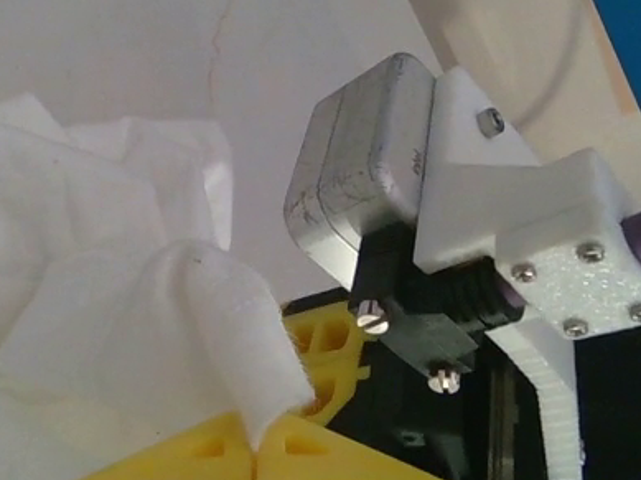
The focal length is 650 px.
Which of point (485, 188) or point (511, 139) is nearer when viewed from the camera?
point (485, 188)

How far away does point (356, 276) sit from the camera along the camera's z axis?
0.111m

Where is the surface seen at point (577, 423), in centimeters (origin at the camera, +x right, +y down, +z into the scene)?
(5.1, 3.6, 13.7)

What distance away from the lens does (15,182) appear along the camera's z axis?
26.5cm

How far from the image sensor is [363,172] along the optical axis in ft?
0.342

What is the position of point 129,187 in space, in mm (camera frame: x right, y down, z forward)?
(-89, -24, 293)

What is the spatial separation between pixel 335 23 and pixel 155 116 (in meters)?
0.213

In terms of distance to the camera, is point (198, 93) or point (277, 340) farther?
point (198, 93)

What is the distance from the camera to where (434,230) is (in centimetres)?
10.2

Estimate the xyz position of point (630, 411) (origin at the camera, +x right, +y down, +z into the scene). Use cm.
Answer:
(6.5, 3.6, 14.7)

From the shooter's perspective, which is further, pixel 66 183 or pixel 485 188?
pixel 66 183

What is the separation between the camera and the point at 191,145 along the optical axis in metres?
0.333

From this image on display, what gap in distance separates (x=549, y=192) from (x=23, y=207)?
23.6 centimetres

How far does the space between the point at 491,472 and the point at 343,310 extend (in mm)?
57

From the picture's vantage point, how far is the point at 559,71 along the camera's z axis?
2.140ft

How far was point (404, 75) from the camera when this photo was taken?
0.117m

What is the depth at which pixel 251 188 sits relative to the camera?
1.342 feet

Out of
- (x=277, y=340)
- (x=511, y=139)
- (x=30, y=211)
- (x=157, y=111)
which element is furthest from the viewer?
(x=157, y=111)

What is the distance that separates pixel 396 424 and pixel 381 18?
48.5cm

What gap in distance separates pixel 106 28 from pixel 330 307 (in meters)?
0.246

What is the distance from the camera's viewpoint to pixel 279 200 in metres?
0.426

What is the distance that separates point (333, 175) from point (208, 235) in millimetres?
217

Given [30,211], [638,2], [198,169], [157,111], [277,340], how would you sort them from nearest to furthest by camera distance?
1. [277,340]
2. [30,211]
3. [198,169]
4. [157,111]
5. [638,2]
